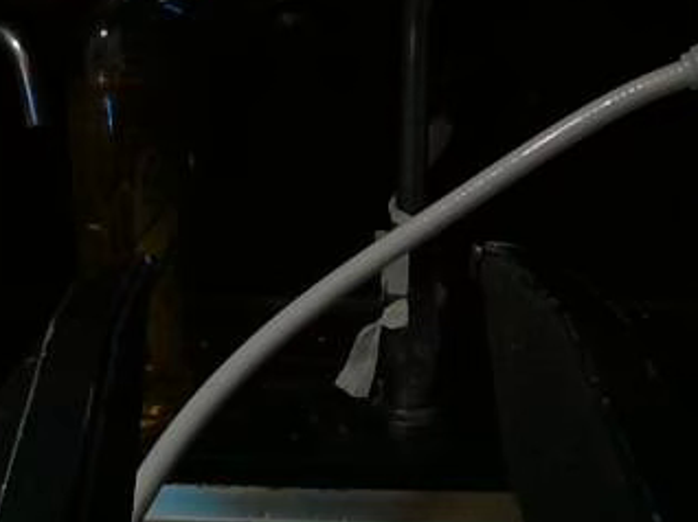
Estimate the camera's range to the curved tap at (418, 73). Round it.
46 cm
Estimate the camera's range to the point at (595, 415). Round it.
8 cm
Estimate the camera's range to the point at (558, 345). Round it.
9 cm
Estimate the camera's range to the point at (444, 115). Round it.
51 cm
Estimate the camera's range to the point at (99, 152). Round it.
45 cm
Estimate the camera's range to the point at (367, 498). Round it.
48 cm
